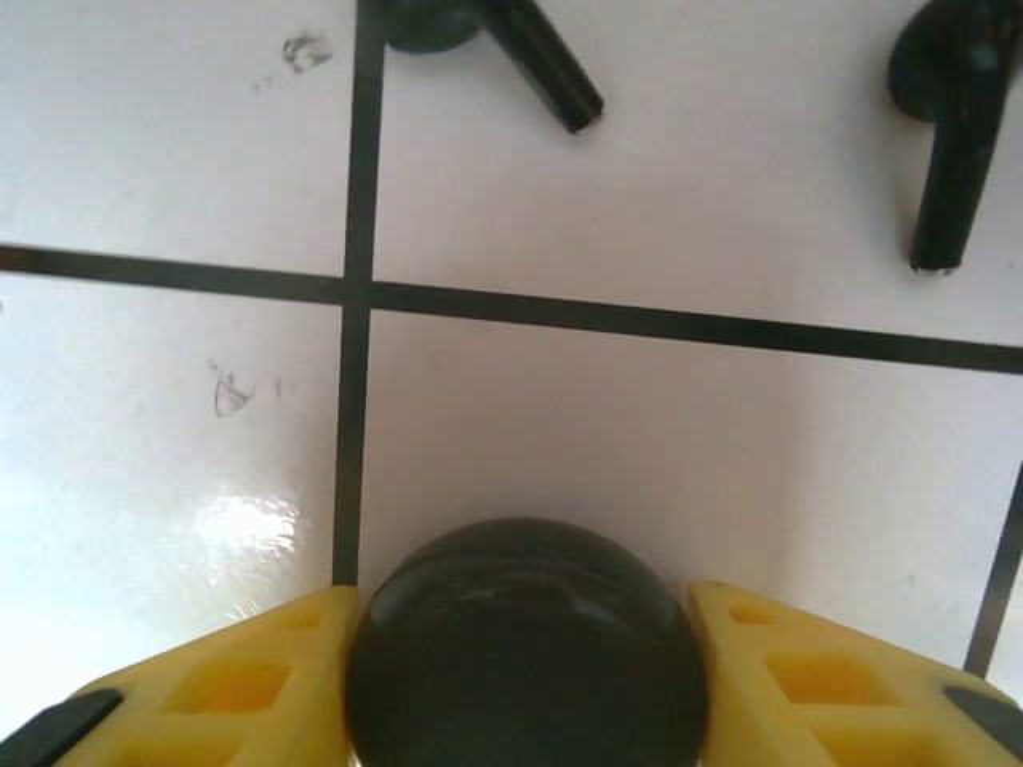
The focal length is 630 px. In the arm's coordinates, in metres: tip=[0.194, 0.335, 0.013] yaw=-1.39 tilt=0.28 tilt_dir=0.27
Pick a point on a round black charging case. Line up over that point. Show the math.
Round black charging case: pixel (528, 631)
Going straight down, the gripper lands at: (525, 623)
Error right in the image ≈ 0.001 m
Error up in the image ≈ 0.010 m
Image right, in the arm's axes = (cos(yaw), sin(yaw)) = (cos(-1.39), sin(-1.39)) = (0.180, -0.984)
Image up, in the arm's axes = (-sin(yaw), cos(yaw)) = (0.984, 0.180)
Move = error right × image right + error up × image up = 0.001 × (0.180, -0.984) + 0.010 × (0.984, 0.180) = (0.010, 0.001) m
New position = tip + move = (0.194, 0.335) + (0.010, 0.001) = (0.204, 0.336) m
Distance to move = √(0.010² + 0.001²) = 0.010 m
Already lined up (within 0.02 m)? 0.010 < 0.02, so yes
